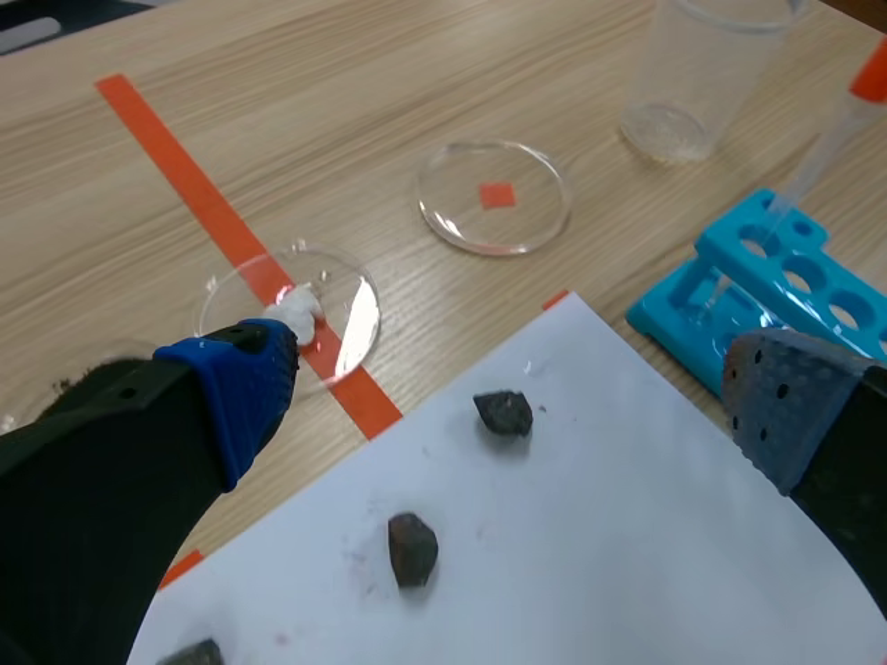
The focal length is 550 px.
camera to the blackish stone at (410, 536) distance pls
Give it in inches. Digits only. Answer: 8.4
The blackish stone at (410, 536) — real length (inches)? Digits only. Answer: 1.1
For my lab report, what is the width of the blackish stone at (410, 536) (inches)? Digits only. Answer: 0.7
